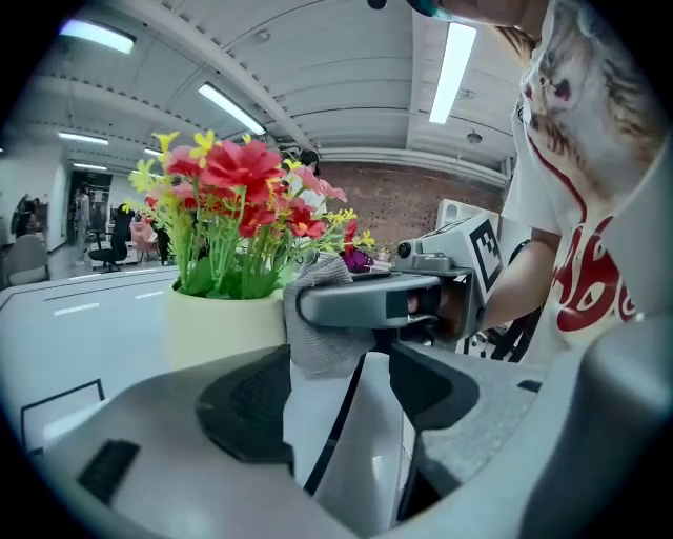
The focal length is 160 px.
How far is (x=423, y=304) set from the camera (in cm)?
11.8

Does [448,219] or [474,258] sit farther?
[448,219]

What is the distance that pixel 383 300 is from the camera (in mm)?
103

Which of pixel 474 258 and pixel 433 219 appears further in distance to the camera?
pixel 433 219

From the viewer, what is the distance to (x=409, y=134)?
189.7cm

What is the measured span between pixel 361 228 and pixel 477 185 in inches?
95.98

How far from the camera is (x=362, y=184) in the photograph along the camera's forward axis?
285.8 cm

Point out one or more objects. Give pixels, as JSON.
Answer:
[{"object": "pale yellow flower pot", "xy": [223, 328]}, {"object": "grey knitted cloth", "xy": [317, 335]}]

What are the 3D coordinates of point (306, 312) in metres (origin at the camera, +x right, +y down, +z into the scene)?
(-0.023, 0.032, 0.111)

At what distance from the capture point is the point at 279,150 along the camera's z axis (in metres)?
2.769

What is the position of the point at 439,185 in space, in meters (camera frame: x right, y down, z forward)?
(1.839, -1.502, 2.464)

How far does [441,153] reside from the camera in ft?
7.549

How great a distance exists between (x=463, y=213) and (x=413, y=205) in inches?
34.21

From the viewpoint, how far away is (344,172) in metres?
2.916

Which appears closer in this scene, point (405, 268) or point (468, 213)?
point (405, 268)

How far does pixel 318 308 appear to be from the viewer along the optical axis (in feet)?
0.356

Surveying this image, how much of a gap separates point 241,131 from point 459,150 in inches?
165.79

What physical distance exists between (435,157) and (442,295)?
10.117 ft
